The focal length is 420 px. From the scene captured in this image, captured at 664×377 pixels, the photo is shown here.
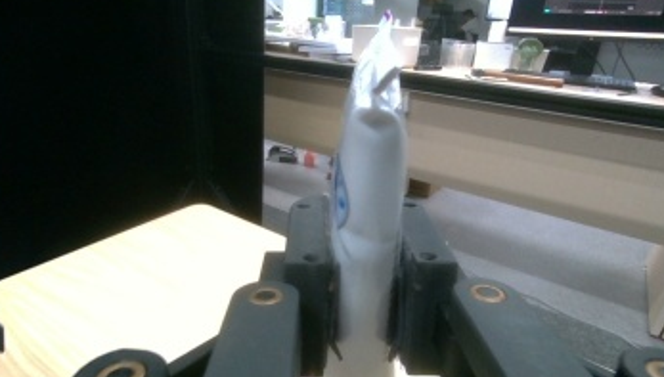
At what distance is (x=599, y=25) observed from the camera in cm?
153.0

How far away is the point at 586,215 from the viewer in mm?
1379

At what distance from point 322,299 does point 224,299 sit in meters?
0.41

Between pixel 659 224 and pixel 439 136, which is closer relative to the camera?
pixel 659 224

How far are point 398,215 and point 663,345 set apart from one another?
1.69m

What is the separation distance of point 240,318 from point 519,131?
1.50 m

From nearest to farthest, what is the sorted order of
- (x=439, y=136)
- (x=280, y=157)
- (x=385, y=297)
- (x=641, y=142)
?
1. (x=385, y=297)
2. (x=641, y=142)
3. (x=439, y=136)
4. (x=280, y=157)

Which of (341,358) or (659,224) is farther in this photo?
(659,224)

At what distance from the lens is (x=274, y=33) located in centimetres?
213.4

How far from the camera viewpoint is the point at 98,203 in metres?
1.34

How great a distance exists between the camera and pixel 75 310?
426mm

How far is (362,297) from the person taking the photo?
0.08 meters

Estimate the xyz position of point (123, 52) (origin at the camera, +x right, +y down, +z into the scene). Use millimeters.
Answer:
(-656, -427, 1288)

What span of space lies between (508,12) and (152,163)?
1.49m

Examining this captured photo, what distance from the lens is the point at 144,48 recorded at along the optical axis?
4.409 feet

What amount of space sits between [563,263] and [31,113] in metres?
1.99

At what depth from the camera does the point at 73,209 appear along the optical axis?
1275 mm

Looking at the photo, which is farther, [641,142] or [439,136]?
[439,136]

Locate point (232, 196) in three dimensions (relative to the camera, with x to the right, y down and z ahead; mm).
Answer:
(-385, 30, 1590)

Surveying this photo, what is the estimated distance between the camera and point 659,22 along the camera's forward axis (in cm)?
144.2

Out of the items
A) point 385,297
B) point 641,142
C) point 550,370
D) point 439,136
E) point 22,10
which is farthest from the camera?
point 439,136

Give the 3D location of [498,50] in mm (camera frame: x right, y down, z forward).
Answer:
(641, -532, 1647)

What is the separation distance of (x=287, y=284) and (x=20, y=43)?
1327 millimetres
